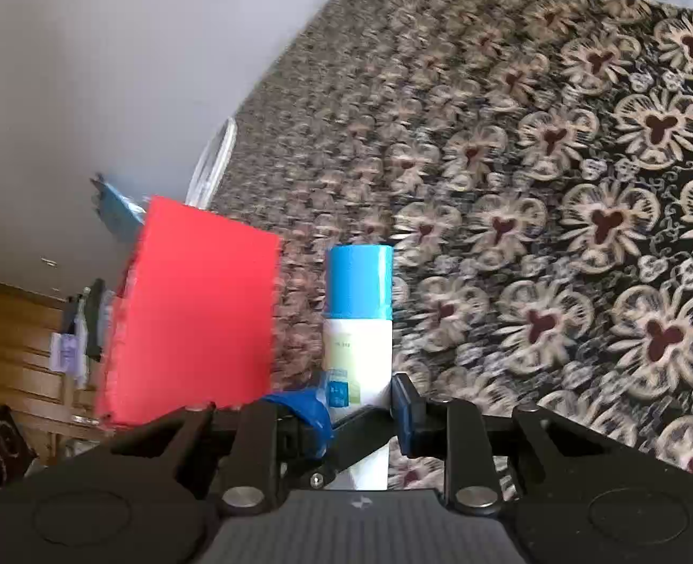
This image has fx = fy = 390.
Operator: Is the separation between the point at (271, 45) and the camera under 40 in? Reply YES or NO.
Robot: YES.
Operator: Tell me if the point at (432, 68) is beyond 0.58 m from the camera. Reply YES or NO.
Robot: NO.
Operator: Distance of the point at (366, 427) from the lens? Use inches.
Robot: ~4.8 in.
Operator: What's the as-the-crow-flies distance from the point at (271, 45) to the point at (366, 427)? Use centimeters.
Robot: ~69.0 cm.
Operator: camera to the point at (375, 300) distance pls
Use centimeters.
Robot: ~13.7 cm.
